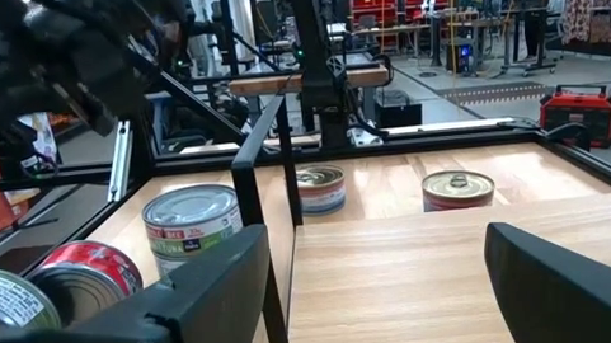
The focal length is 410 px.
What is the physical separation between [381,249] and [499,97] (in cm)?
368.1

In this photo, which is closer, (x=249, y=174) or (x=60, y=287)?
(x=249, y=174)

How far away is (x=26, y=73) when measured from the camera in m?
0.332

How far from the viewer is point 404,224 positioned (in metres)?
0.391

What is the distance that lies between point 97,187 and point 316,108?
0.509 m

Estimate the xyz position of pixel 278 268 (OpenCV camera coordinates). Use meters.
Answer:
(-0.025, 0.095, 0.407)

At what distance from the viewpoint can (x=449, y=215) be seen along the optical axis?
0.400 m

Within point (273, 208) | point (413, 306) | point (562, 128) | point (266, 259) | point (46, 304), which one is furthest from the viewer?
point (562, 128)

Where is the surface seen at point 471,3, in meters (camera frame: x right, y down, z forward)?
(1.616, -1.632, 3.901)

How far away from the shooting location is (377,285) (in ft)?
1.007

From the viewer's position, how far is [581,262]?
0.077 m

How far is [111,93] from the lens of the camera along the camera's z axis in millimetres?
355

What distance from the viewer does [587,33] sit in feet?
11.752

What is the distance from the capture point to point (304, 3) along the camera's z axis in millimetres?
638

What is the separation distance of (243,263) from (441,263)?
0.272 m

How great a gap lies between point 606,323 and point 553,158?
27.59 inches

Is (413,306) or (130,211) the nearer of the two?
(413,306)

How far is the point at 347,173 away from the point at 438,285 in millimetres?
429

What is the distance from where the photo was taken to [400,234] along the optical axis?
37.3cm

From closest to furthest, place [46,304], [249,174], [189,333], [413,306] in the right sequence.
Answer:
[189,333], [249,174], [413,306], [46,304]

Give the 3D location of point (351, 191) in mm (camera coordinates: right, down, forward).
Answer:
(73, 31, 647)

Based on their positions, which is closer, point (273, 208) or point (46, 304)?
point (46, 304)

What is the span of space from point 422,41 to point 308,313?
428.0cm
